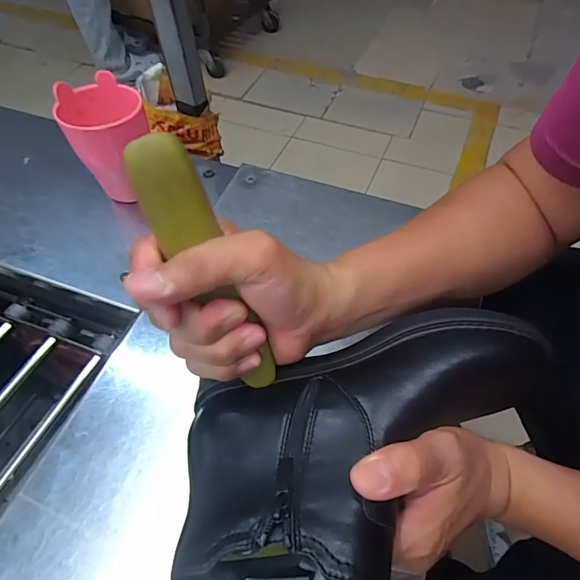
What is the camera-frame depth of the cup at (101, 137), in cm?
45.3
